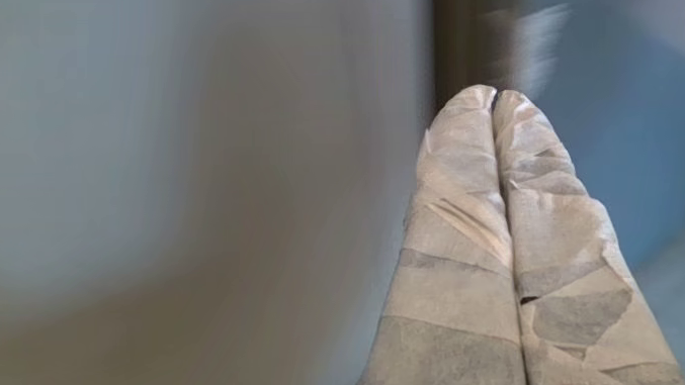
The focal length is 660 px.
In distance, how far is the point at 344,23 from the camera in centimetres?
47.6

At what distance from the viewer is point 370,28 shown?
49.5cm

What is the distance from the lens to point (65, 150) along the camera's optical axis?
0.409 metres

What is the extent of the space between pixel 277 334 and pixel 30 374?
233 mm

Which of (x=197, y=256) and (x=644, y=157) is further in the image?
(x=644, y=157)

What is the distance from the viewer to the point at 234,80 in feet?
1.476

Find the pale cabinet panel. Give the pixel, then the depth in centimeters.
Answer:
(88, 131), 41.1 centimeters

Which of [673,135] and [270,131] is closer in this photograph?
[270,131]

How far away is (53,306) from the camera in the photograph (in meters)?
0.480

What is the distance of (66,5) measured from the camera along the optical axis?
35.8 cm

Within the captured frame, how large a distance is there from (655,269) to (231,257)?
0.840 meters

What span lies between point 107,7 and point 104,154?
0.096 m

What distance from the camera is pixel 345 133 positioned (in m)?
0.549

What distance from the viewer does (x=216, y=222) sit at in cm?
52.2

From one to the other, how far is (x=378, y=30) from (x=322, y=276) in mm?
261

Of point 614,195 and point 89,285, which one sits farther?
point 614,195

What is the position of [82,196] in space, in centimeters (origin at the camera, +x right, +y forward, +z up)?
(-16.0, 43.5, -0.2)

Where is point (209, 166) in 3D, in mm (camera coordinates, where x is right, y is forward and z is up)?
(-92, 483, 19)
